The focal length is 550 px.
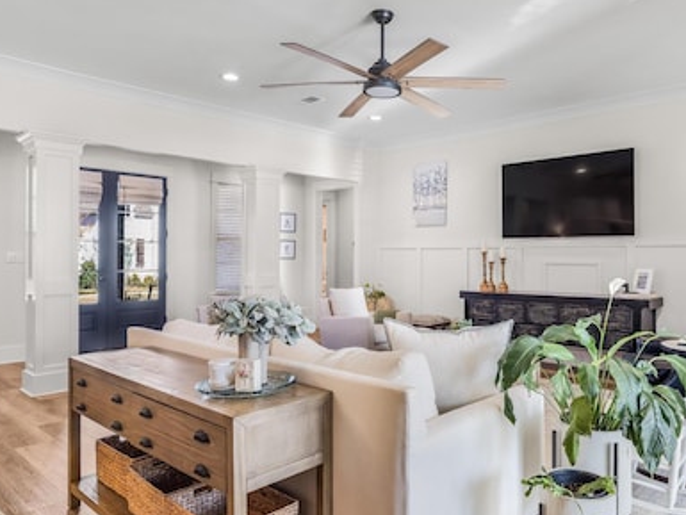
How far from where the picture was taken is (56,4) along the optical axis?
12.6 ft

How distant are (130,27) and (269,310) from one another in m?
3.07

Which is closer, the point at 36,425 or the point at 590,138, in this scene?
the point at 36,425

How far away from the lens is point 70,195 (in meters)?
5.24

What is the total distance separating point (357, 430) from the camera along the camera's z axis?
179cm

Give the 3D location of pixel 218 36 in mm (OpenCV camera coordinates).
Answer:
(-860, -1585, 4166)

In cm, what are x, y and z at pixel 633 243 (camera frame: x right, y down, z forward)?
(284, -14, 495)

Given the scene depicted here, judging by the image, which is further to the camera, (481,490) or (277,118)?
(277,118)

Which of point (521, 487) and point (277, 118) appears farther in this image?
point (277, 118)

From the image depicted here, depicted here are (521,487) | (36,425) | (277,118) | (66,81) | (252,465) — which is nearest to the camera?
(252,465)

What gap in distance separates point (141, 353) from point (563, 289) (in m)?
4.31

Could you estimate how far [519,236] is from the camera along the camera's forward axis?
5.84 meters

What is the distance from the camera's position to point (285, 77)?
16.3ft

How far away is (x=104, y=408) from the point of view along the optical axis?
7.86 ft

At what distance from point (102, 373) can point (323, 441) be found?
3.46ft

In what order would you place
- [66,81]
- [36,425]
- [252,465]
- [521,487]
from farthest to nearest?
[66,81]
[36,425]
[521,487]
[252,465]

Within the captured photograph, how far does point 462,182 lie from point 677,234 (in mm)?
2607

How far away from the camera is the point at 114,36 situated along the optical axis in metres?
4.30

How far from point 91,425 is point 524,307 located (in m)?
3.88

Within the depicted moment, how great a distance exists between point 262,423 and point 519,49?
11.4 feet

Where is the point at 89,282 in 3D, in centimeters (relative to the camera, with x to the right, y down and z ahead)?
(-277, 29, 666)

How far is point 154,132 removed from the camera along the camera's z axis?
224 inches

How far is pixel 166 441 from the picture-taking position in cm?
195
